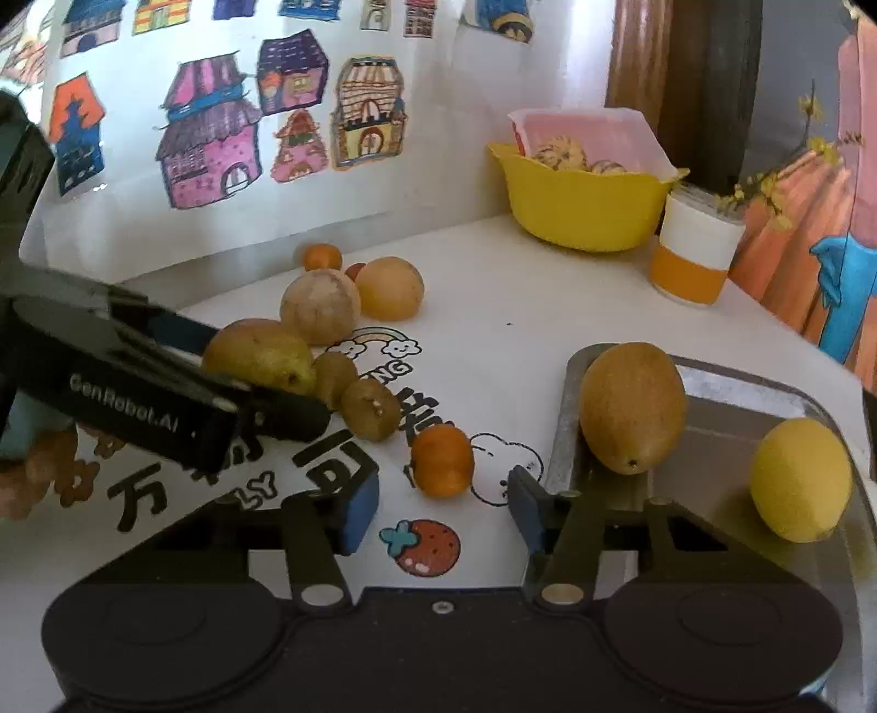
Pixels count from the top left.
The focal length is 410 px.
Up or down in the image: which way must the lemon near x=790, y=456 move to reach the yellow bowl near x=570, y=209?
up

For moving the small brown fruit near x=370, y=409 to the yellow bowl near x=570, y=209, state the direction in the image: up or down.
up

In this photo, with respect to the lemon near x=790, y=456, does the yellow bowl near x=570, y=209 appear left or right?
left

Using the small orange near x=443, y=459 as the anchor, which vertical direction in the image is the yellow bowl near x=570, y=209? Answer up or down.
up

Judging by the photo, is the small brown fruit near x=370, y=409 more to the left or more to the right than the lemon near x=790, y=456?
left

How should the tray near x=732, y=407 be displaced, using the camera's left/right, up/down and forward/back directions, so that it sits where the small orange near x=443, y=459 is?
left: 19.1 centimeters; down: 1.3 centimeters; back: 6.3 centimeters

